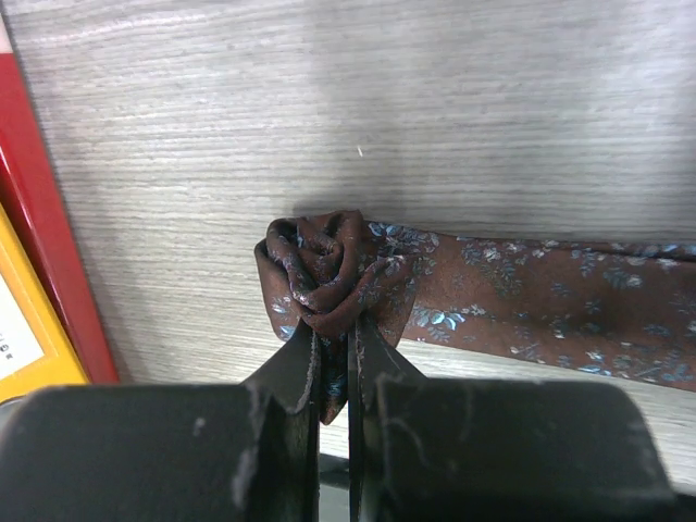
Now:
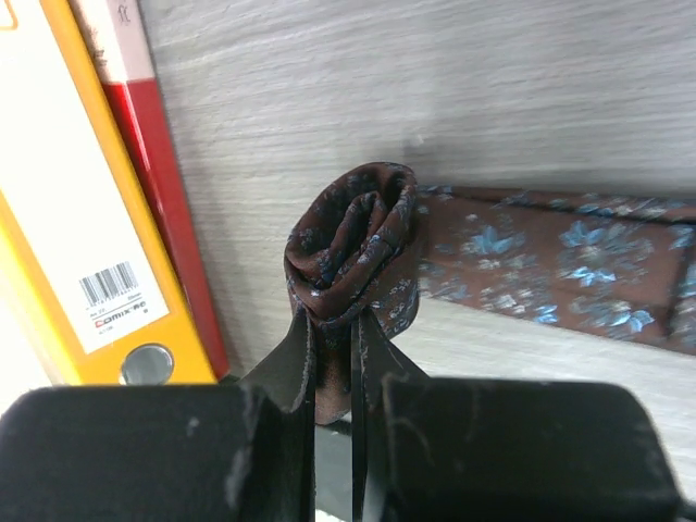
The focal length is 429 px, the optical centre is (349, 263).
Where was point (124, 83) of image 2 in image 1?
out of view
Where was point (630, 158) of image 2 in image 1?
[582, 182]
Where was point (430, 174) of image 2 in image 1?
[369, 191]
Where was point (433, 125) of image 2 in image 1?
[374, 136]
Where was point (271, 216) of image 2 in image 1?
[177, 233]
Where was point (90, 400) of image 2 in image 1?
on the gripper
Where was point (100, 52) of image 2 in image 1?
out of view
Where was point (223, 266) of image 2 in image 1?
[116, 290]
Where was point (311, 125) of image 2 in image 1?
[227, 128]
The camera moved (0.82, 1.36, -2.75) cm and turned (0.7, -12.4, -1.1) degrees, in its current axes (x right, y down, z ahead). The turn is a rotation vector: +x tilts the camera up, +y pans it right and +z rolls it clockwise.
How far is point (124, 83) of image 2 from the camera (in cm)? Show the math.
Same point in image 1: out of view, so can't triangulate
Estimated depth ~ 22.3 cm
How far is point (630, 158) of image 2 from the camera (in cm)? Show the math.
Same point in image 1: (582, 182)
Lens distortion: small
Without the rotation = (582, 182) rotated by (-0.7, 12.4, 1.1) degrees = (722, 181)
Parallax in x = 722 - 630 = 92 px
Pixels from centre = 722 - 349 = 373 px
Depth = (focal length * move right - pixels from centre * move ahead) / parallax = (429 * 0.82 - 373 * (-2.75)) / 92 = (351.78 - (-1025.75)) / 92 = 1377.53 / 92 = 15.0 cm
